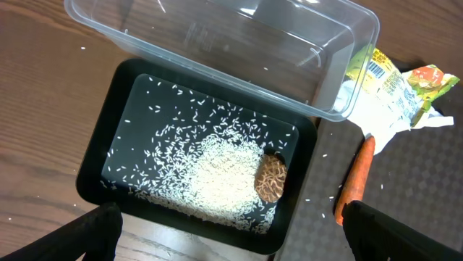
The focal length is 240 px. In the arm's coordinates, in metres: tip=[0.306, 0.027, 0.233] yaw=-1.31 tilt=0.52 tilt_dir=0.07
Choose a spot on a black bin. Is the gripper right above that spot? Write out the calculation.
Black bin: pixel (95, 155)
Spot straight below the gripper: (214, 163)
Gap right in the picture ≈ -0.157 m
Gap up in the picture ≈ 0.011 m
Picture right, in the arm's axes = (cos(yaw), sin(yaw)) = (cos(-1.31), sin(-1.31)) = (0.258, -0.966)
Picture up, in the arm's axes = (-sin(yaw), cos(yaw)) = (0.966, 0.258)
Move = gap right · picture right + gap up · picture up = -0.157 · (0.258, -0.966) + 0.011 · (0.966, 0.258) = (-0.030, 0.154) m
Target = tip + move = (0.306, 0.027) + (-0.030, 0.154) = (0.276, 0.181) m
Distance to move = √((-0.030)² + 0.154²) = 0.157 m
Lined up (within 0.02 m)? 0.157 ≥ 0.02, so no
